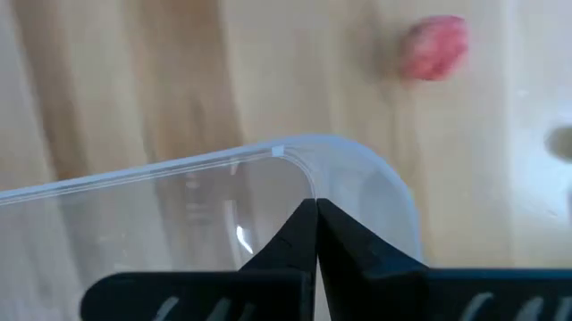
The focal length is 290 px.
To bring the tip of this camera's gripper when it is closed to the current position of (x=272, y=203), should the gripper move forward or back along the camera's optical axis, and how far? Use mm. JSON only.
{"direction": "forward", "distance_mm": 30}

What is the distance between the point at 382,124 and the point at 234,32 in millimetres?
81

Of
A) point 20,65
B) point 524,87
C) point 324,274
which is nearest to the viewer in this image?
point 324,274

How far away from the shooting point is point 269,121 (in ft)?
0.442

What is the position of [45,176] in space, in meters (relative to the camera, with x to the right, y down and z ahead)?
(-0.111, 0.007, 0.128)

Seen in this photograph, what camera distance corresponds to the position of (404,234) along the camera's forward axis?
0.149m

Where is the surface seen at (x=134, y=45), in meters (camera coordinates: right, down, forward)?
(-0.069, -0.051, 0.125)

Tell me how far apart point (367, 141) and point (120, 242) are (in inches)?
4.99

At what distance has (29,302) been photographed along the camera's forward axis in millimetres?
134

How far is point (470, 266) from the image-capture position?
0.503ft

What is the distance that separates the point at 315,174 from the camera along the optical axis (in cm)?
14.0

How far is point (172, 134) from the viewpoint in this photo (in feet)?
0.431

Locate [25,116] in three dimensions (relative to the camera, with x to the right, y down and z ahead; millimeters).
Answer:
(-116, -20, 125)

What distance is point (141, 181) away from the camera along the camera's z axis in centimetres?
13.3

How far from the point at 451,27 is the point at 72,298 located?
0.693ft

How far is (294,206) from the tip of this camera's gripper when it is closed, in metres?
0.033

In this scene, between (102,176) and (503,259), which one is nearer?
(102,176)

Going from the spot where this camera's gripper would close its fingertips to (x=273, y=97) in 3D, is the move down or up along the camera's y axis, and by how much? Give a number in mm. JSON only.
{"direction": "up", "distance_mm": 48}

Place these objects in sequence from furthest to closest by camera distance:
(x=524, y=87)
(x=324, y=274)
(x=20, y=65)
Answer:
(x=524, y=87), (x=20, y=65), (x=324, y=274)

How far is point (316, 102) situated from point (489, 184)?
100 millimetres

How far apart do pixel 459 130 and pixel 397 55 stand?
1.93 inches

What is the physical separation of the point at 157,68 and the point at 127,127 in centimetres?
3.0

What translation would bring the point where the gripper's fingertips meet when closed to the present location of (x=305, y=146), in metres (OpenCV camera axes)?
(-0.004, -0.025, 0.028)

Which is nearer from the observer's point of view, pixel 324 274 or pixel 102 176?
pixel 324 274

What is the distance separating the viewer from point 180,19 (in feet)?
0.413

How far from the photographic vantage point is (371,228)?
14.9cm

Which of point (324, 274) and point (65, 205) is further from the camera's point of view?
point (65, 205)
